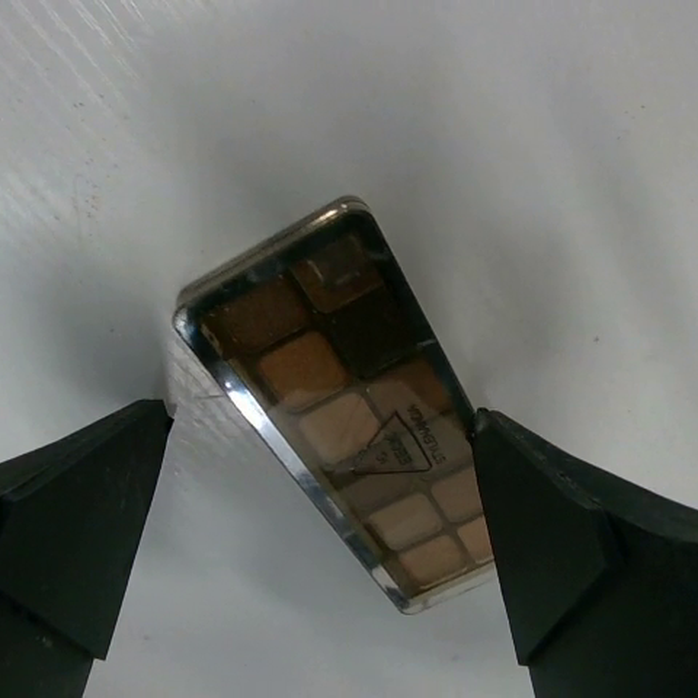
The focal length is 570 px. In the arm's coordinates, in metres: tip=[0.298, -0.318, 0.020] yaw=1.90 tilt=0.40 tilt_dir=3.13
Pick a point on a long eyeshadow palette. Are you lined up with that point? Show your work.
Long eyeshadow palette: at (310, 327)
Going straight down, the gripper lands at: (313, 413)
Error right in the picture ~ 0.000 m
Error up in the picture ~ 0.024 m
Picture right, in the arm's axes = (cos(yaw), sin(yaw)) = (cos(1.90), sin(1.90)) = (-0.323, 0.946)
Picture up, in the arm's axes = (-sin(yaw), cos(yaw)) = (-0.946, -0.323)
Move = error right * picture right + error up * picture up = 0.000 * (-0.323, 0.946) + 0.024 * (-0.946, -0.323) = (-0.023, -0.008) m
Goal = tip + move = (0.298, -0.318) + (-0.023, -0.008) = (0.275, -0.326) m
Length of the move = sqrt((-0.023)**2 + (-0.008)**2) = 0.024 m
Lined up (within 0.02 m)? 0.024 >= 0.02, so no
